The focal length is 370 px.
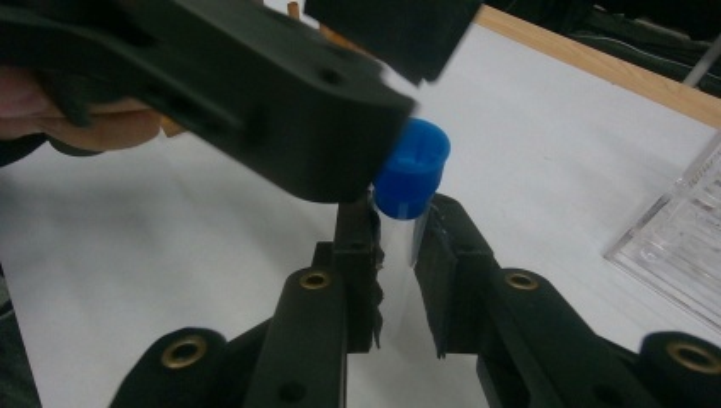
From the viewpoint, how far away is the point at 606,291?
226 mm

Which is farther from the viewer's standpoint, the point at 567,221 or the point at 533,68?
the point at 533,68

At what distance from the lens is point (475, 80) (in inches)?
14.58

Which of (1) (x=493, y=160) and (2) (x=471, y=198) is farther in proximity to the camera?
(1) (x=493, y=160)

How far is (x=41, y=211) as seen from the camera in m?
0.26

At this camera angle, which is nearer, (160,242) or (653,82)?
(160,242)

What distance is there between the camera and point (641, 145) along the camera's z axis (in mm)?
311

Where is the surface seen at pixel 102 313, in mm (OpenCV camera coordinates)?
(-149, 64, 213)

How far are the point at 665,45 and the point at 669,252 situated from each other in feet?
6.44

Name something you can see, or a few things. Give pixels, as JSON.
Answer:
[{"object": "blue cap", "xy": [412, 170]}]

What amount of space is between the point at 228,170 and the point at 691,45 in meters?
2.15

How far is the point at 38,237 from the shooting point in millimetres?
246

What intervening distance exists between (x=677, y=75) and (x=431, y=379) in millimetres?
1863

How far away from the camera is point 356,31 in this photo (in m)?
0.10

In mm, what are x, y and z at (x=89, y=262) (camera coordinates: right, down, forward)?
(-173, 38, 234)

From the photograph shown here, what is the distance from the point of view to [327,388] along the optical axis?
48 millimetres

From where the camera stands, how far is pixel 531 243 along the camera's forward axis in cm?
24.7

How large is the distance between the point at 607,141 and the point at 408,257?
0.31 m
